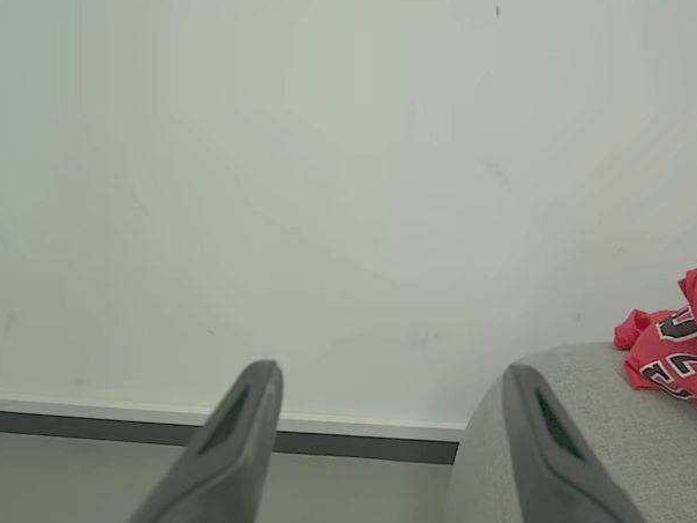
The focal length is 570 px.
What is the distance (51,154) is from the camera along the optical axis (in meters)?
0.721

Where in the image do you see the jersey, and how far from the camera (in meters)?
(676, 363), 0.356 meters

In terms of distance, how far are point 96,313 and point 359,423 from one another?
38.8 cm

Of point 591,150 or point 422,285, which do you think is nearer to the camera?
point 591,150

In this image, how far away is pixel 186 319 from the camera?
0.778 metres

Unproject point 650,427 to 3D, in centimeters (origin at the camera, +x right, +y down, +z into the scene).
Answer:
(19.7, 10.7, 34.2)

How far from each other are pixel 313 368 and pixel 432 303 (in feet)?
0.633

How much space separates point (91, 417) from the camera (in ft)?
2.744

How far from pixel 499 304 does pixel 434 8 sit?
13.59 inches

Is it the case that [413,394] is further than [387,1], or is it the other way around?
[413,394]

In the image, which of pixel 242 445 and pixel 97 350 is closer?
pixel 242 445

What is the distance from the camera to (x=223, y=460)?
85 mm

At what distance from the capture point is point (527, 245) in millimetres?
687

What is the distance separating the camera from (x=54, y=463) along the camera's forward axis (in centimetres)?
81.4

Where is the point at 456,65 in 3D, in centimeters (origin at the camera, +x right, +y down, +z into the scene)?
(11.6, -20.9, 63.3)

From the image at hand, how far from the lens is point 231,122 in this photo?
683mm

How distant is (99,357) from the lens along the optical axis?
2.672ft

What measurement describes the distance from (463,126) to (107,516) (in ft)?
2.143
